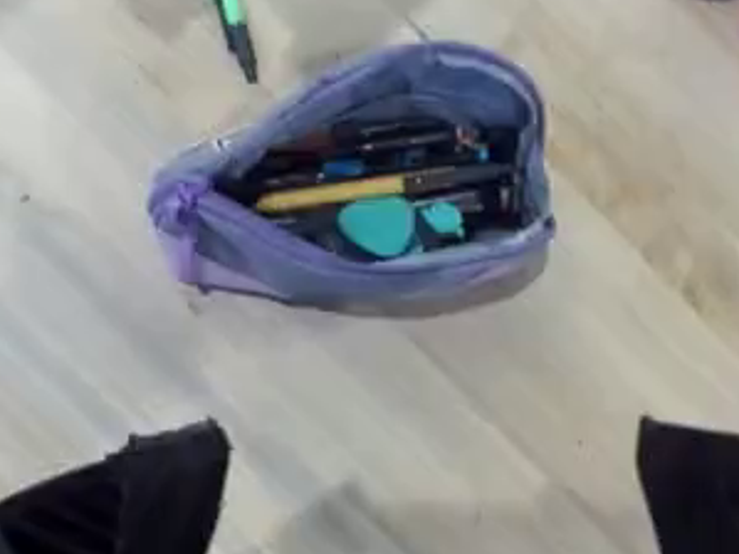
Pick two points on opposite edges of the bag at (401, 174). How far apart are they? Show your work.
Actual size ≈ 20.5 cm
Edge pixels: (150, 200), (541, 160)
Size in pixels = √((541 − 150)² + (200 − 160)²) = 393 px
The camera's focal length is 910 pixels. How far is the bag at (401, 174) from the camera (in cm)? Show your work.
Depth = focal length × actual size / size in pixels = 910 × 20.5 / 393 = 47.5 cm
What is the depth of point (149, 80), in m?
0.52
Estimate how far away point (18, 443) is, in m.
0.50
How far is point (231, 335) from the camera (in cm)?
52.0
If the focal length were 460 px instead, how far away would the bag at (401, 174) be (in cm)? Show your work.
Depth = focal length × actual size / size in pixels = 460 × 20.5 / 393 = 24.0 cm
